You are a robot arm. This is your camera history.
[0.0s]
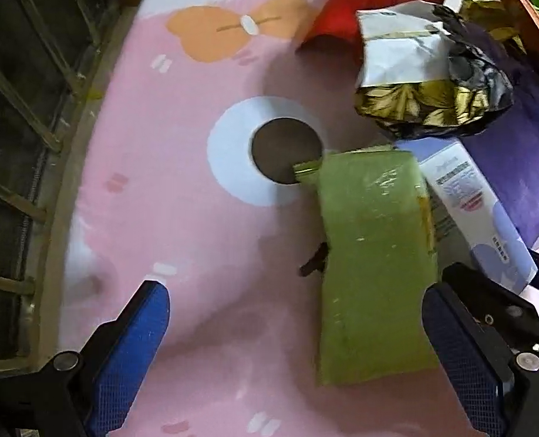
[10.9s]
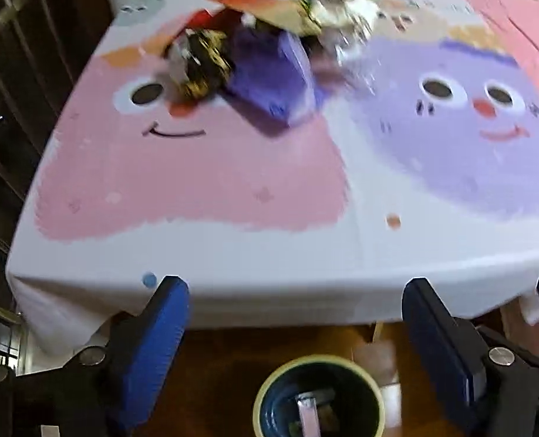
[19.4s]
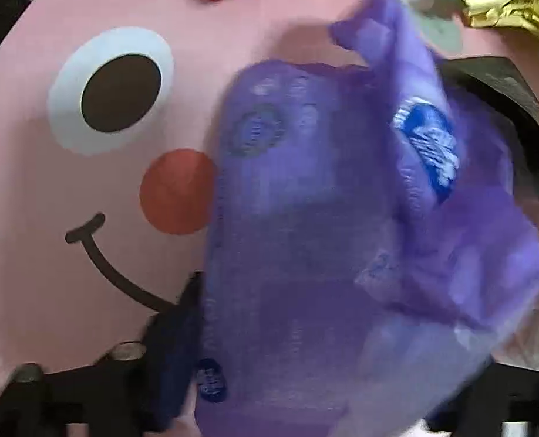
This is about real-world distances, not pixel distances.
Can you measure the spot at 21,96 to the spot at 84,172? 62 mm
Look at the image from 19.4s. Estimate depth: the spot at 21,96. 135 mm
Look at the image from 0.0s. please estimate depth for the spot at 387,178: 135 mm
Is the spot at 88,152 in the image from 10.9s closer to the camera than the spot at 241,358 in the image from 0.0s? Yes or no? no
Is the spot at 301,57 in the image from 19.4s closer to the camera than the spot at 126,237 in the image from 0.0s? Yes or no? yes
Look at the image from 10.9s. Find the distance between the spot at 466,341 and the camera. 84 mm
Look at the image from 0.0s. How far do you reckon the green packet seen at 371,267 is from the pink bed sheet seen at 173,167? 95 mm
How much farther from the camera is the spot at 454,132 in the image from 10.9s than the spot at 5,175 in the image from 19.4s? 272 mm
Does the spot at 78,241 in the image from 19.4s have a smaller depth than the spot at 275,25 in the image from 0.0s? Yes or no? yes
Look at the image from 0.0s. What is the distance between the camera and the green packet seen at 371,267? 135 mm
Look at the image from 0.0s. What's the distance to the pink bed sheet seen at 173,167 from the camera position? 160 mm
